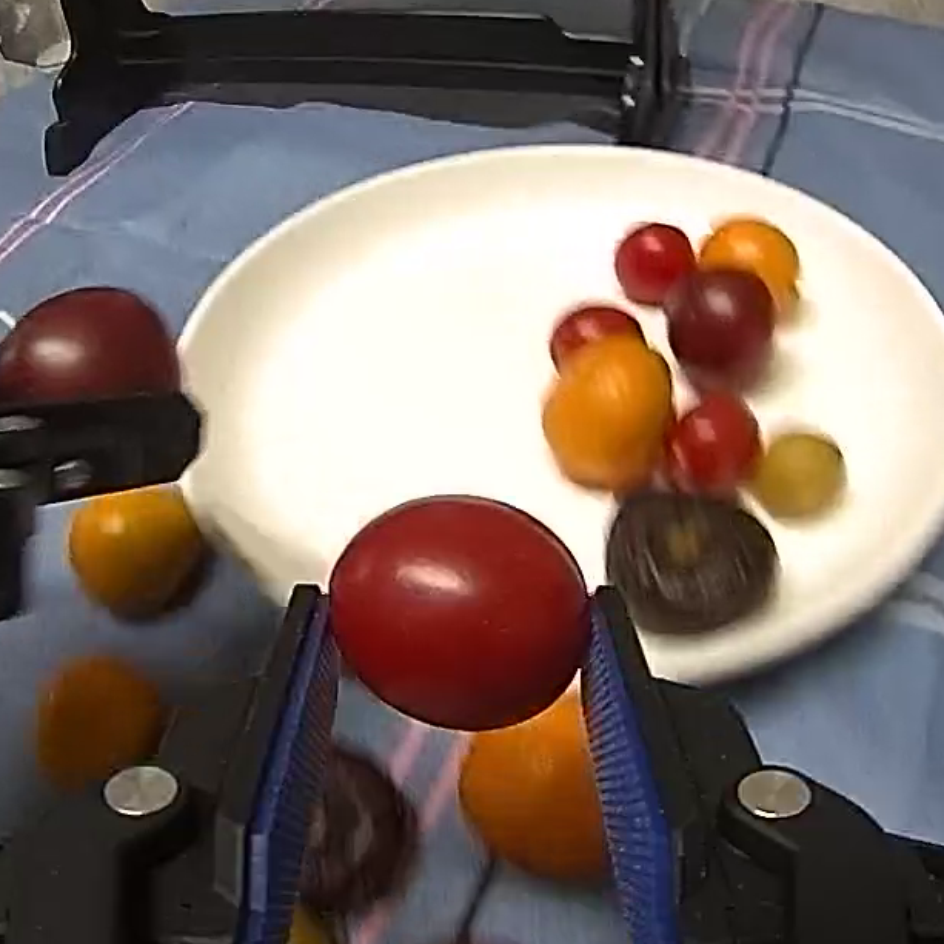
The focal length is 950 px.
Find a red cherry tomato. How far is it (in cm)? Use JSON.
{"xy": [458, 601], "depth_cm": 10.7}
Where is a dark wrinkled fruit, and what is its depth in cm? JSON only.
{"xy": [689, 565], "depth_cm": 22.7}
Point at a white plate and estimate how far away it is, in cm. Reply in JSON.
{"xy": [364, 364], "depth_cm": 33.6}
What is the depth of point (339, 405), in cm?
32.2
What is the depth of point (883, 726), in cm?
21.1
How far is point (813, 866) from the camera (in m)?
0.064
